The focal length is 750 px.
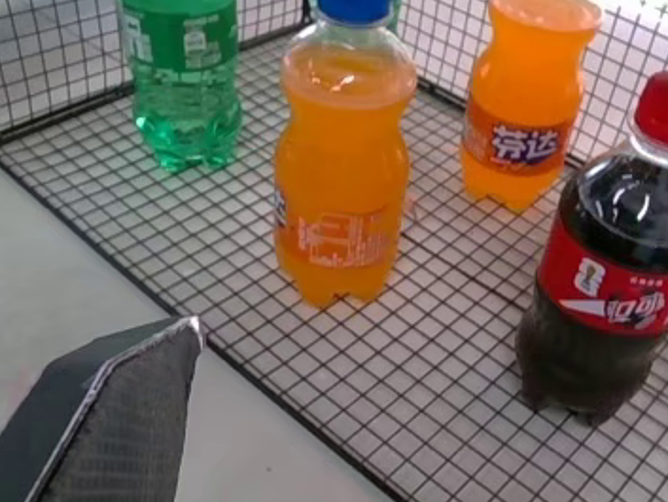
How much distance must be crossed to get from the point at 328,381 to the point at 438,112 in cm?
25.0

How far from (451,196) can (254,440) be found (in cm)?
20.3

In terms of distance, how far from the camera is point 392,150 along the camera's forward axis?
33.0 centimetres

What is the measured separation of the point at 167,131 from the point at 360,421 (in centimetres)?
20.9

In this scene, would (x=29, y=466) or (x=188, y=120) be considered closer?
(x=29, y=466)

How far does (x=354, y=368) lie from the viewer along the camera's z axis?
1.148 feet

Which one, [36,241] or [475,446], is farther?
[36,241]

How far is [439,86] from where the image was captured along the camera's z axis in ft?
1.807

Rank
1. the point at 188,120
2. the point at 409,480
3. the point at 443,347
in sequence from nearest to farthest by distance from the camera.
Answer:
the point at 409,480 < the point at 443,347 < the point at 188,120

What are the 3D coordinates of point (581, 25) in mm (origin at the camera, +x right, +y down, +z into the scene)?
(124, -112, 369)

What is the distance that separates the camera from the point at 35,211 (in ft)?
1.388

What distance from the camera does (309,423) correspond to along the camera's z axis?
0.324m

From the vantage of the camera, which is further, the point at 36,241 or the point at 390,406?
the point at 36,241

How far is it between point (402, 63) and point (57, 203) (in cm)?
21.9

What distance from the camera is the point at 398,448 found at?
316mm

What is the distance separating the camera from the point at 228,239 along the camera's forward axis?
1.364 ft

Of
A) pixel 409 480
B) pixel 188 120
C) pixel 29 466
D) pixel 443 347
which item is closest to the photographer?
pixel 29 466

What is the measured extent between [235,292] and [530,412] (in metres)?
0.157

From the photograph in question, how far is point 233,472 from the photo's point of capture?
1.004ft

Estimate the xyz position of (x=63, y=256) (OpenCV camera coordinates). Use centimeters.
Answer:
(-13.8, 0.3, 39.6)

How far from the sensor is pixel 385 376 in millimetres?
348

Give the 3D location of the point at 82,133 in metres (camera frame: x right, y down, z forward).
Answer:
(-0.154, -0.072, 0.482)

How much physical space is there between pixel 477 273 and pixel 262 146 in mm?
167
